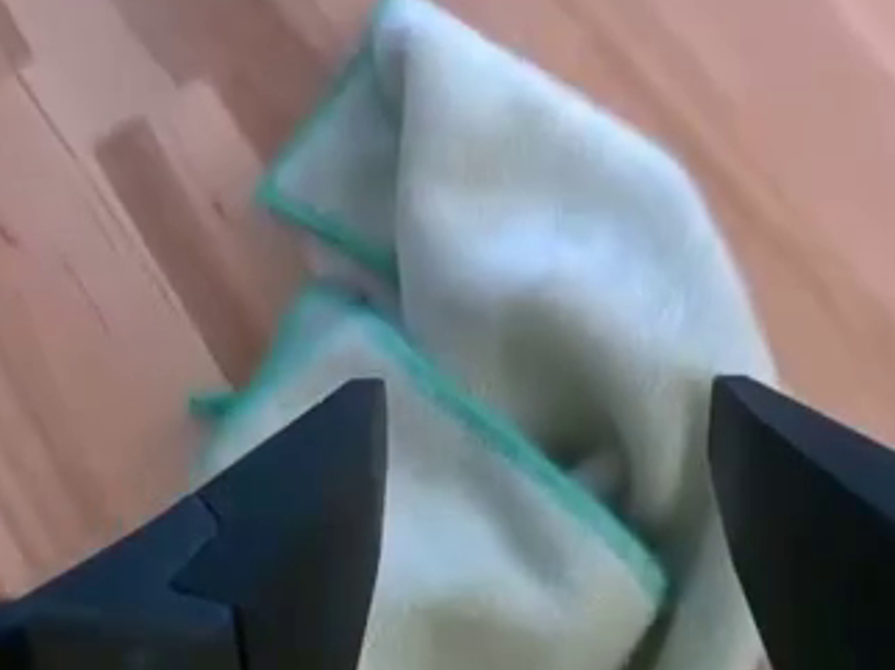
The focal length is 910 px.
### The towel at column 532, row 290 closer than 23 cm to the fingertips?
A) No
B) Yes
B) Yes

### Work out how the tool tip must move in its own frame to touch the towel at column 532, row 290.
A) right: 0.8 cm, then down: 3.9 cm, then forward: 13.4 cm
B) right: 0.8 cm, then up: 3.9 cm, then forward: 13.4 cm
A) right: 0.8 cm, then down: 3.9 cm, then forward: 13.4 cm

